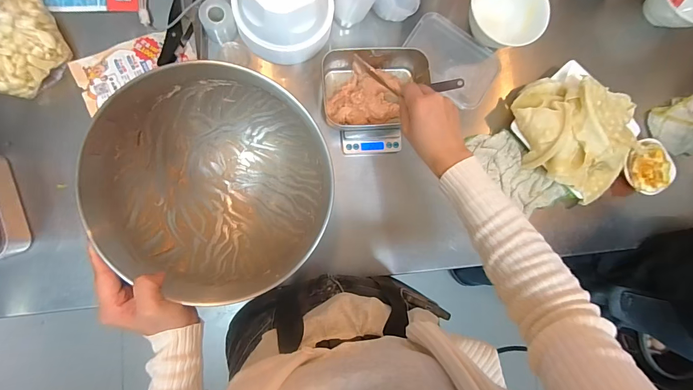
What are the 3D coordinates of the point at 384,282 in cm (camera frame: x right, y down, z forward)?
(5.7, 13.3, 53.6)

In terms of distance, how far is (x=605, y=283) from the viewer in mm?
760

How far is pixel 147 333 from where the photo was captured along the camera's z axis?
0.340 meters

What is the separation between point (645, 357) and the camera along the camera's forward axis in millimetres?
1281

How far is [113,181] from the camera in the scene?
40.7cm

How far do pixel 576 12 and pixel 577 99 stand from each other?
346 millimetres

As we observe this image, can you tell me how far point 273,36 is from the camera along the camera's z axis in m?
0.561

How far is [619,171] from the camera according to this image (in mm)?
667

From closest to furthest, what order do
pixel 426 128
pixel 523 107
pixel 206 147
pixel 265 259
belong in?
pixel 426 128 → pixel 265 259 → pixel 206 147 → pixel 523 107

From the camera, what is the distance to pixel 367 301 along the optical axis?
438 millimetres

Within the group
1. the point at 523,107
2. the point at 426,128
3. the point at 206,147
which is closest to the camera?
the point at 426,128

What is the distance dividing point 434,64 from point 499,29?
0.491ft

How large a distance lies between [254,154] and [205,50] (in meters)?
0.217

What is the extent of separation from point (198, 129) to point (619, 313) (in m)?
0.931

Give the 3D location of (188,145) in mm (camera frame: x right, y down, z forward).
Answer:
(-243, -76, 524)

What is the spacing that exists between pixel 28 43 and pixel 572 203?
3.124 feet

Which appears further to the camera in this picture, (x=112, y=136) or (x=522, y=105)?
(x=522, y=105)

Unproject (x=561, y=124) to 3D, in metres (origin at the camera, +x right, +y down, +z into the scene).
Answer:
(0.373, -0.123, 0.616)

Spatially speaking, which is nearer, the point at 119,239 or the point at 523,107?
the point at 119,239

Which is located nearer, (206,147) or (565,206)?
(206,147)

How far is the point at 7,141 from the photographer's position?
21.67 inches

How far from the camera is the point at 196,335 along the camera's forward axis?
37.0cm

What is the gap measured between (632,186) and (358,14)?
60.4 cm
